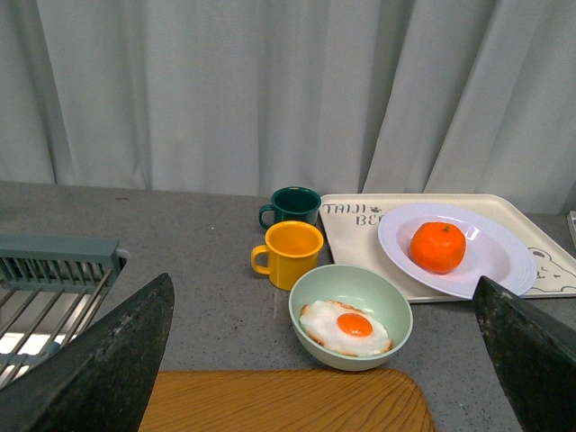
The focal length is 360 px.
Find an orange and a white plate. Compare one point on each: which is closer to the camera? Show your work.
Orange: pixel (438, 243), depth ≈ 50.1 cm
White plate: pixel (497, 256), depth ≈ 56.3 cm
Compare the depths: 50.1 < 56.3
Answer: orange
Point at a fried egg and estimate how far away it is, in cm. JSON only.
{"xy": [335, 324], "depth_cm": 41.7}
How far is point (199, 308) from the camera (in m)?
0.456
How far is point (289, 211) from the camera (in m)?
0.528
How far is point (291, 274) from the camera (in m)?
0.469
